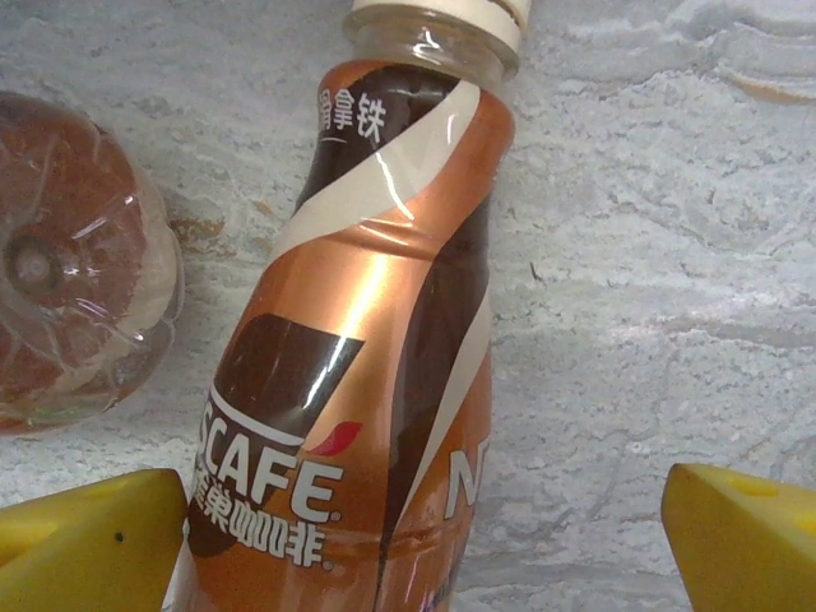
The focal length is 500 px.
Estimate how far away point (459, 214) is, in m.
0.09
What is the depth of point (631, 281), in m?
0.12
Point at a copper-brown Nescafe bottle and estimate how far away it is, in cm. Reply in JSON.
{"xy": [347, 421], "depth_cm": 7.6}
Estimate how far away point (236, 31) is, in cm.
11.0
